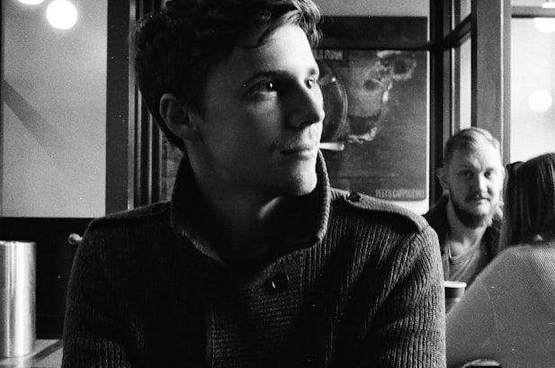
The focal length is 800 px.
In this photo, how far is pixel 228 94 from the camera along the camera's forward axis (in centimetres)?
103

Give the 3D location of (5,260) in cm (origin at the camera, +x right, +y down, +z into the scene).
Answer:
(-214, 60, 634)

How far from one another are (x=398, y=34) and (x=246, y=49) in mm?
4357

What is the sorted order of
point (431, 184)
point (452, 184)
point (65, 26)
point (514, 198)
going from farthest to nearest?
point (65, 26) → point (431, 184) → point (452, 184) → point (514, 198)

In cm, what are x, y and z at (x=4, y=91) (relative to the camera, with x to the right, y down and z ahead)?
(-243, -83, 722)

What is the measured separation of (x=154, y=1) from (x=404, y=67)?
1.70 metres

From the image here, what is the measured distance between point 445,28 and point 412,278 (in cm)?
431

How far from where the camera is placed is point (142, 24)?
43.8 inches

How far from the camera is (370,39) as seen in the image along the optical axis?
5.23 metres

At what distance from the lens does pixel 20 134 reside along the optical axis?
23.6 feet

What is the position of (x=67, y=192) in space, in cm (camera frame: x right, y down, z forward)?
(-187, 8, 714)

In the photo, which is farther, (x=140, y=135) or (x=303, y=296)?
(x=140, y=135)

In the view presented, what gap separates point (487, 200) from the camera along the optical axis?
2.83 m

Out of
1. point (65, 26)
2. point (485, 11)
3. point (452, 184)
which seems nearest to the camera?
point (452, 184)

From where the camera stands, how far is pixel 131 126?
491cm

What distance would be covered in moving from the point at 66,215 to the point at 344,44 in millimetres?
3196

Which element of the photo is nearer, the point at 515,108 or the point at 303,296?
the point at 303,296

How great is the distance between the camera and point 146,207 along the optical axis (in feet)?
3.99

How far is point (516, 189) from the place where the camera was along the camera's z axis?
2030 mm

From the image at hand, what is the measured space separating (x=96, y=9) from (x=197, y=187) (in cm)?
644

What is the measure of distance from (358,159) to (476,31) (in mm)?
1288

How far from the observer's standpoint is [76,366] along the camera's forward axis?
104 centimetres
